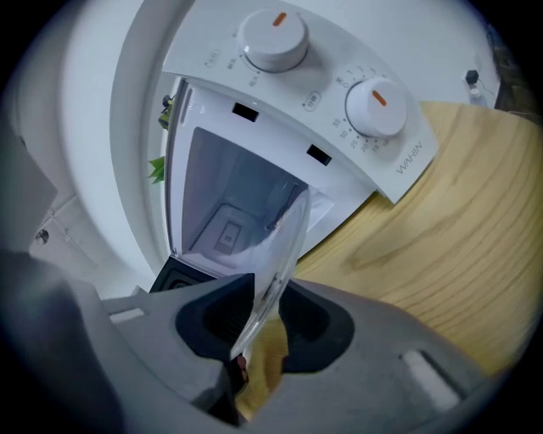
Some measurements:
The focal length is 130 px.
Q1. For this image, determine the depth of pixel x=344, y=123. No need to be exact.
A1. 7 cm

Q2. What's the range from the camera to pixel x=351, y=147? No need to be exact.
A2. 8 cm

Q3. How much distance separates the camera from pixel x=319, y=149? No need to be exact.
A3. 11 cm

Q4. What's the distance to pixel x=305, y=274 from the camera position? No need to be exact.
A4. 21 cm

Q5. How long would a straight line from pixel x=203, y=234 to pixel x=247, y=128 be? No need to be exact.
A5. 32 cm

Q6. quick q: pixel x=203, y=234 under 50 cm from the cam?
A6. Yes

